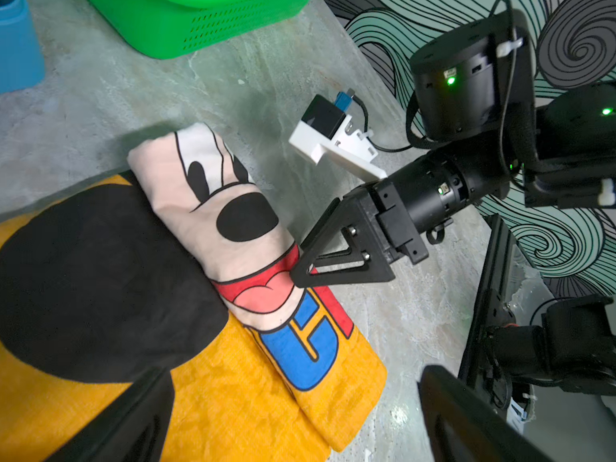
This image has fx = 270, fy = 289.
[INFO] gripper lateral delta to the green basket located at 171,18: left 4.5 inches
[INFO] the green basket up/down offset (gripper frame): up 5.3 inches
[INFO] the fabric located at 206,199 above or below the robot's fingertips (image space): above
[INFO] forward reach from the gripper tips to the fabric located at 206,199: 6.1 inches
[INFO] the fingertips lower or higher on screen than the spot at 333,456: higher
